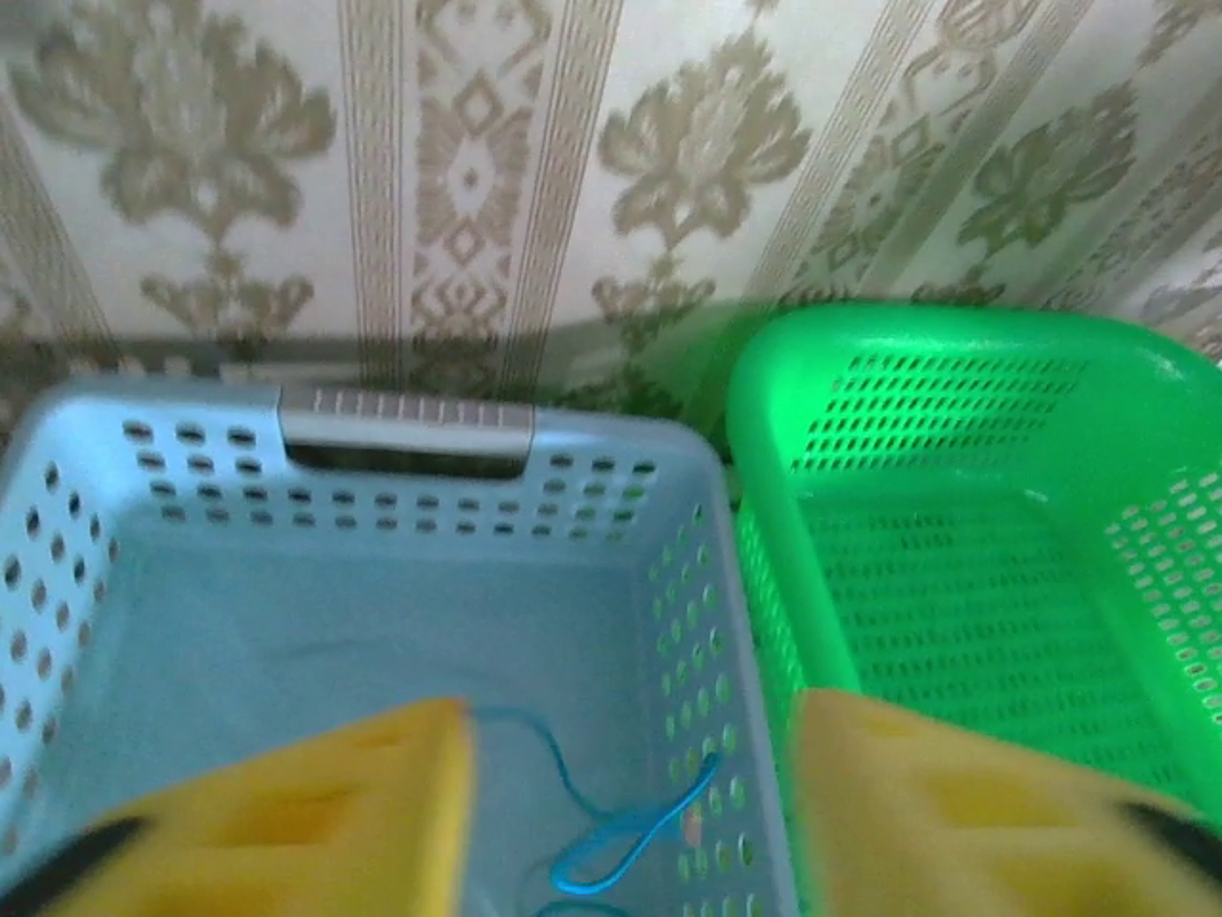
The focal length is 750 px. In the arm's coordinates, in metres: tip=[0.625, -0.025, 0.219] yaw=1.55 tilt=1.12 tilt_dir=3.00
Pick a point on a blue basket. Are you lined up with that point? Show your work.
Blue basket: pixel (400, 411)
Spot straight below the gripper: (499, 907)
Offset right in the image ≈ -0.051 m
Offset up in the image ≈ 0.130 m
Image right, in the arm's axes = (cos(yaw), sin(yaw)) = (cos(1.55), sin(1.55)) = (0.021, 1.000)
Image up, in the arm's axes = (-sin(yaw), cos(yaw)) = (-1.000, 0.021)
Move = offset right × image right + offset up × image up = -0.051 × (0.021, 1.000) + 0.130 × (-1.000, 0.021) = (-0.131, -0.048) m
Target = tip + move = (0.625, -0.025) + (-0.131, -0.048) = (0.494, -0.073) m
Distance to move = √((-0.131)² + (-0.048)²) = 0.140 m
Lined up (within 0.02 m)? 0.140 ≥ 0.02, so no
